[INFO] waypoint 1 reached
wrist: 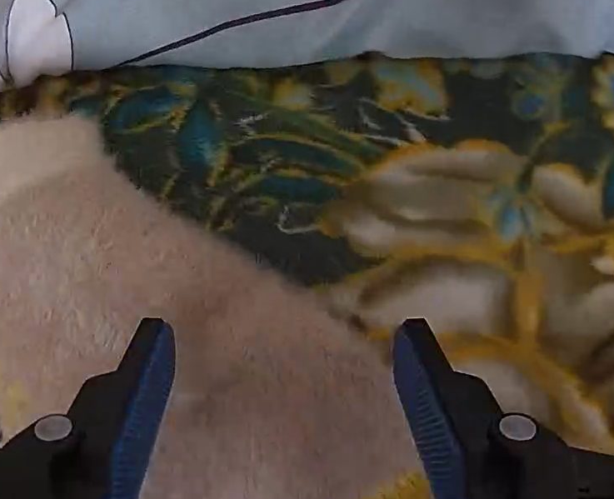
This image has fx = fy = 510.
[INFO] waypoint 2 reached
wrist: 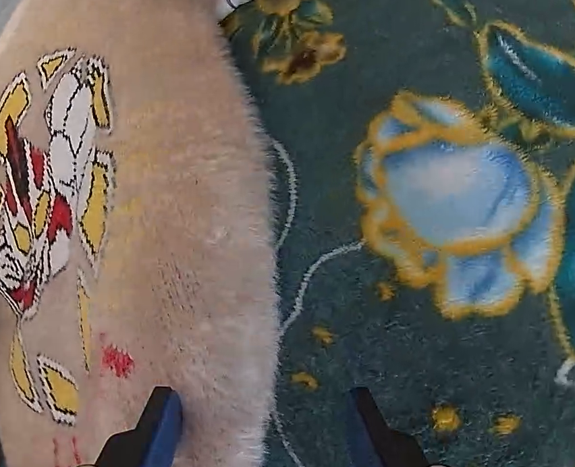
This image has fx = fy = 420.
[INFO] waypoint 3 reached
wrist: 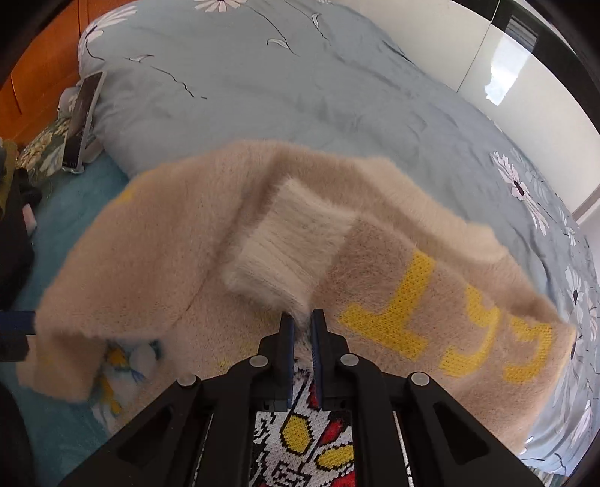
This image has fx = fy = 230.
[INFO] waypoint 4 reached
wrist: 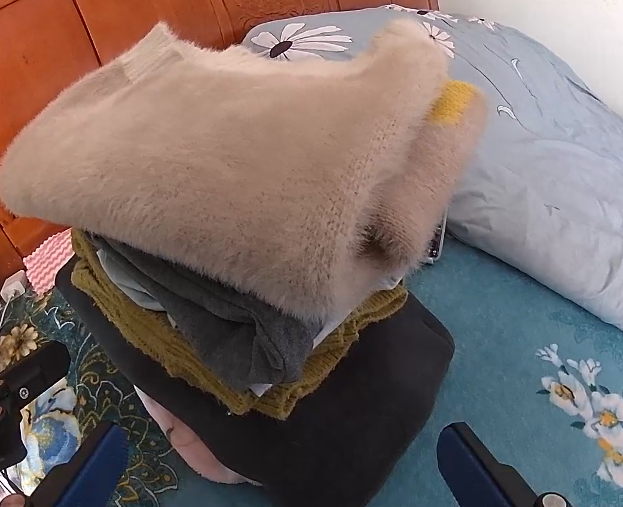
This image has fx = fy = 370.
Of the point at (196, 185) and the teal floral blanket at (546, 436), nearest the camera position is the point at (196, 185).
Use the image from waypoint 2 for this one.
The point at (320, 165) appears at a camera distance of 16.5cm.
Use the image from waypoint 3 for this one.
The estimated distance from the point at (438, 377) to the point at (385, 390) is 8.0cm.
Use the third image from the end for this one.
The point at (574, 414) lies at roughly 9.4cm from the camera.
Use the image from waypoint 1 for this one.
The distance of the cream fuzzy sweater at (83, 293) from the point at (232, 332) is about 5.3cm.
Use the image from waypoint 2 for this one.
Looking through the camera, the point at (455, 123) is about 14.0cm away.
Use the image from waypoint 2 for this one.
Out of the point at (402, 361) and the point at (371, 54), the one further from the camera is the point at (371, 54).
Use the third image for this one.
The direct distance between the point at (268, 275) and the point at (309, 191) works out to 5.5cm.
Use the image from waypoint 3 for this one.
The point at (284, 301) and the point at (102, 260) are 10.2cm apart.
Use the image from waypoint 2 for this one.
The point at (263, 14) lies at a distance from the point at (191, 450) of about 21.4cm.
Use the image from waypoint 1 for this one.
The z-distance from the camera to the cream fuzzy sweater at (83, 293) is 15.7cm.
